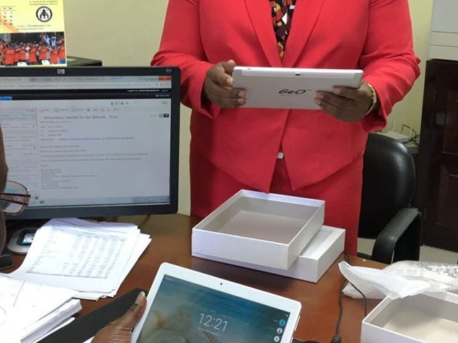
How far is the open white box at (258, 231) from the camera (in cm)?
143.8
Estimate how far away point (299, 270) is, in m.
1.33
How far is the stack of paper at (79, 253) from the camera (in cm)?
139.4
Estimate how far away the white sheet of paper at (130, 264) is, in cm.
138.1
